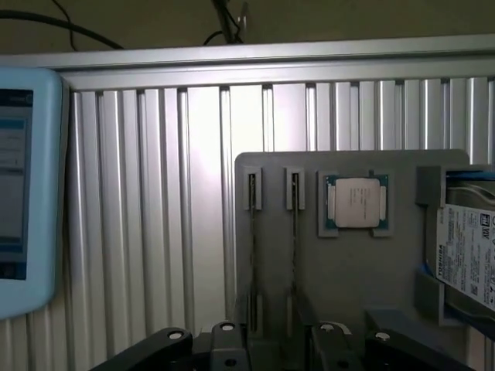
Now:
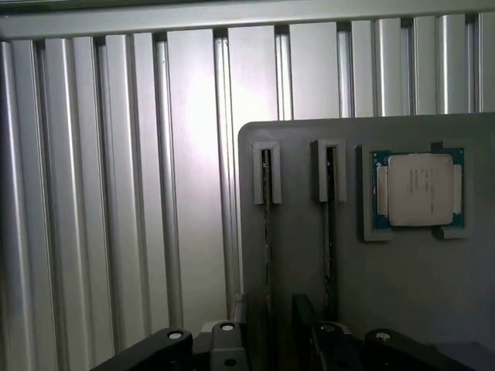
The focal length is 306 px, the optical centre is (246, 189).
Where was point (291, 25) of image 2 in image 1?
[274, 85]
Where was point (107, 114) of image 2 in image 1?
[144, 143]
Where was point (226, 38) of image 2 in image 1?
[228, 91]
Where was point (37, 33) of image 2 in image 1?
[98, 87]
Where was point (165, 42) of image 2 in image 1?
[185, 93]
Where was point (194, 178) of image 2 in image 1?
[204, 189]
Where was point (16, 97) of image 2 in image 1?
[82, 130]
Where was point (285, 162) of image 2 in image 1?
[266, 181]
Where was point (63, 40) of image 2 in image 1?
[115, 92]
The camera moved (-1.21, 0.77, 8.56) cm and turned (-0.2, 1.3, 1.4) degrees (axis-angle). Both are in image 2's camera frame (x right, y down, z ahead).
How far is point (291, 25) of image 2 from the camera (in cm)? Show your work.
Same point in image 1: (274, 85)
Lens distortion: small
Corrected for the turn = (274, 85) rotated by (0.2, -1.3, -1.4) degrees = (264, 83)
Disparity in y = 83 − 25 = 58 px
Pixels from centre = 83 − 189 = -106 px
Depth = (focal length × move down − pixels from centre × move ahead) ÷ disparity = (306 × 0.77 − (-106) × 8.56) ÷ 58 = (235.62 − (-907.36)) ÷ 58 = 1142.98 ÷ 58 = 19.7 cm
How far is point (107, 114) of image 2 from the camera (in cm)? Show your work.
Same point in image 1: (144, 143)
Lens distortion: small
Corrected for the turn = (144, 143) rotated by (0.2, -1.3, -1.4) degrees = (135, 144)
Disparity in y = 144 − 114 = 30 px
Pixels from centre = 144 − 189 = -45 px
Depth = (focal length × move down − pixels from centre × move ahead) ÷ disparity = (306 × 0.77 − (-45) × 8.56) ÷ 30 = (235.62 − (-385.2)) ÷ 30 = 620.82 ÷ 30 = 20.7 cm
